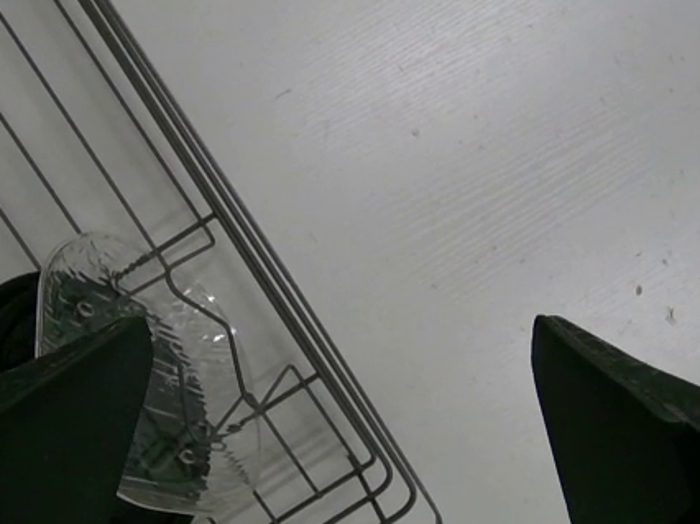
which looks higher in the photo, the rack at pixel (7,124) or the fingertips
The rack at pixel (7,124)
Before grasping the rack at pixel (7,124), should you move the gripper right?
No
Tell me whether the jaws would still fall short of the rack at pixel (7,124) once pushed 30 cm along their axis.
No
